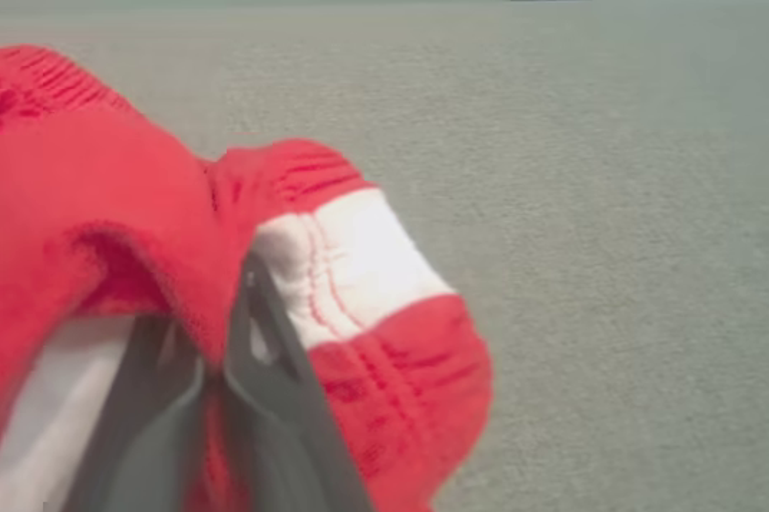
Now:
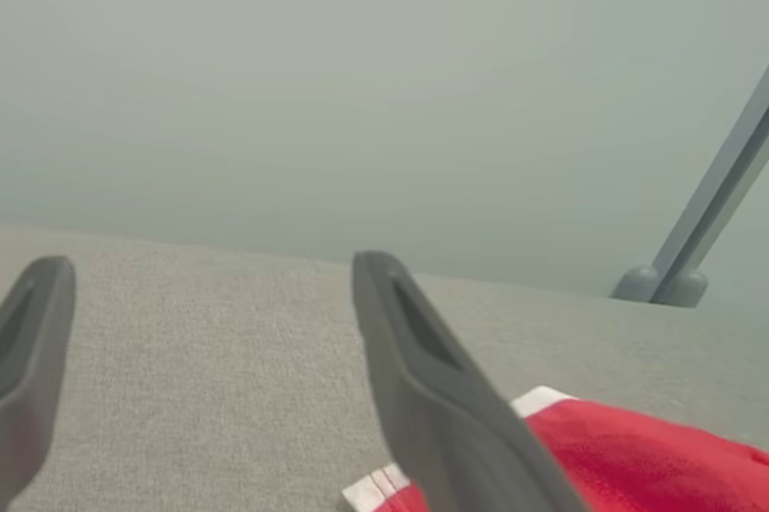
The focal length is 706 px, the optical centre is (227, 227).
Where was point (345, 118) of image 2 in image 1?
out of view
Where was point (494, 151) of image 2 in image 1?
out of view
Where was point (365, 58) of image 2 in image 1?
out of view
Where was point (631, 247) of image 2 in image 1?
out of view
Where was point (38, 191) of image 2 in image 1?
out of view
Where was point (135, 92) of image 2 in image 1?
out of view
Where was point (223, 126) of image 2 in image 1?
out of view
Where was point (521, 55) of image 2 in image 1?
out of view
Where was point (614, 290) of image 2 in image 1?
out of view
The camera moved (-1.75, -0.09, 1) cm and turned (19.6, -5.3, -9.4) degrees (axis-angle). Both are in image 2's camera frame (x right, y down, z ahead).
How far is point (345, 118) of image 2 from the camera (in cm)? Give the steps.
Same point in image 1: out of view, so can't triangulate
Estimated depth ≈ 70.0 cm
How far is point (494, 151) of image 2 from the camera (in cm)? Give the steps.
Same point in image 1: out of view, so can't triangulate
Estimated depth ≈ 72.8 cm
